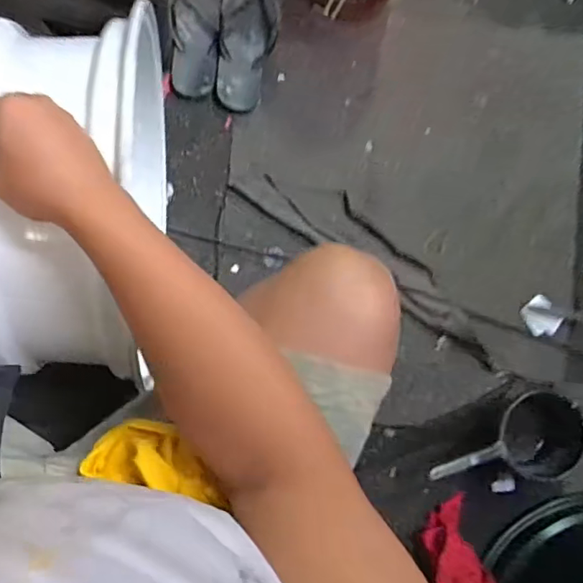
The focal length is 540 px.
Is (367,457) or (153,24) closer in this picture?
(153,24)

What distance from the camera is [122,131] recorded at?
44.8 cm

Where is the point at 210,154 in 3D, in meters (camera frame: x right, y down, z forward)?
(-0.141, -0.222, 0.915)

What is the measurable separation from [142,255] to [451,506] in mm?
746

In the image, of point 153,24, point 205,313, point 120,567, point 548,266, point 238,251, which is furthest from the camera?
point 548,266

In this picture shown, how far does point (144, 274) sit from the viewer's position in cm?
37.0

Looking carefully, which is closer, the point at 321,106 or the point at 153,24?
the point at 153,24

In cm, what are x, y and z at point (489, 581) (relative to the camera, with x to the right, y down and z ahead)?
(30.7, 46.1, 86.1)

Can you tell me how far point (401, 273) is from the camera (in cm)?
100.8

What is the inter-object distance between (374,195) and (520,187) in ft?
0.909

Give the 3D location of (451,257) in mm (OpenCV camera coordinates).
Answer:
(315, -61, 1173)

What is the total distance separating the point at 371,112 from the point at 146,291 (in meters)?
0.705

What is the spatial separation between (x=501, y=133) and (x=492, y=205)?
0.133 meters

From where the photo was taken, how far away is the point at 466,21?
3.369 feet

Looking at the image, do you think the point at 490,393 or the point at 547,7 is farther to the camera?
the point at 547,7

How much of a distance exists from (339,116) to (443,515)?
686mm

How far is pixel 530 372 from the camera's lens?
109.0 centimetres

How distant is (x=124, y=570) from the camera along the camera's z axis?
0.255m

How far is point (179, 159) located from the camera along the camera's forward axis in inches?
35.44

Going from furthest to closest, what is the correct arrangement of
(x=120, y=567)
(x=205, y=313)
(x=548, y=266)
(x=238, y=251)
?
(x=548, y=266) > (x=238, y=251) > (x=205, y=313) > (x=120, y=567)

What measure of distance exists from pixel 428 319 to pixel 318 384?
0.556m

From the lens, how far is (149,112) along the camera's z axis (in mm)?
757

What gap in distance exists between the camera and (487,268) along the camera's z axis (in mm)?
1133
